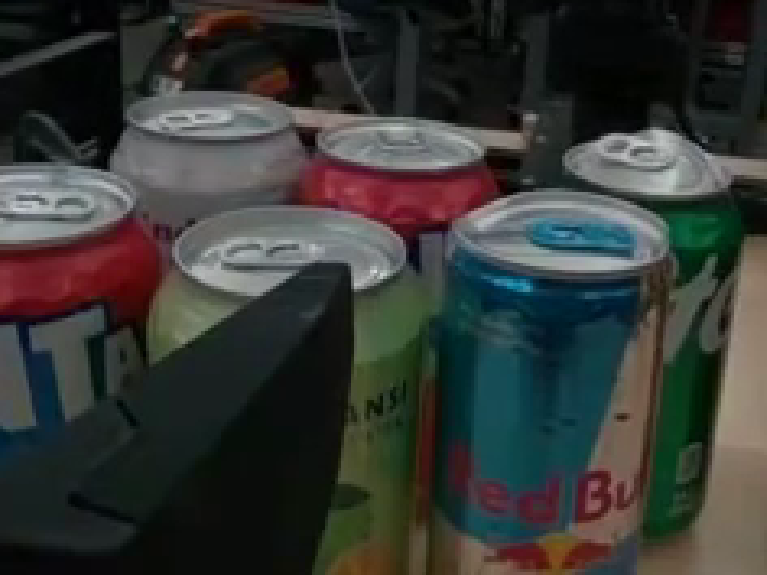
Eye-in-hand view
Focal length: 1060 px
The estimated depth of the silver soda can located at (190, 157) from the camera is 12.9 in.
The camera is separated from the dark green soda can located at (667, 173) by 12.6 in.
